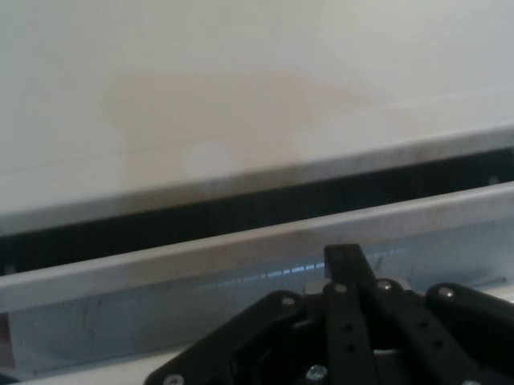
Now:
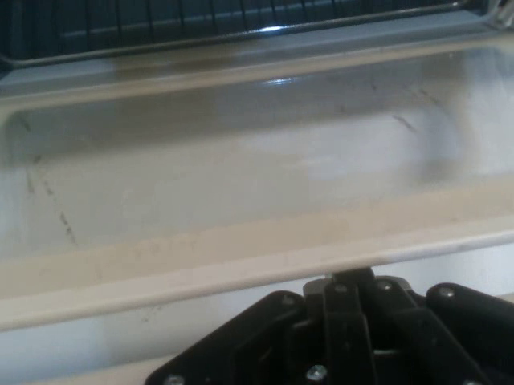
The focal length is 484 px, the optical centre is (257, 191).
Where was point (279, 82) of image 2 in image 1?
hidden
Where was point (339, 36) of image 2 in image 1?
hidden
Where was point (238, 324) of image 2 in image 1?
on the gripper
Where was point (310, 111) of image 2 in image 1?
hidden
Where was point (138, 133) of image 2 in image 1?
out of view
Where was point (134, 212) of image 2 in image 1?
out of view
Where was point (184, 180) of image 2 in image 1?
out of view
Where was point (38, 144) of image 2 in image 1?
out of view
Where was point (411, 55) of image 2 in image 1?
hidden
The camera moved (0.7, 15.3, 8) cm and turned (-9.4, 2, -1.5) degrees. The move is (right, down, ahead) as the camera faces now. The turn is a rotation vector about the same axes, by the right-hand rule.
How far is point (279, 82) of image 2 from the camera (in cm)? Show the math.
In image 1: hidden, so can't triangulate
Depth by eye ≈ 39.7 cm
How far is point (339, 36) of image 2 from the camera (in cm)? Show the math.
In image 1: hidden, so can't triangulate
Depth by eye ≈ 38.1 cm
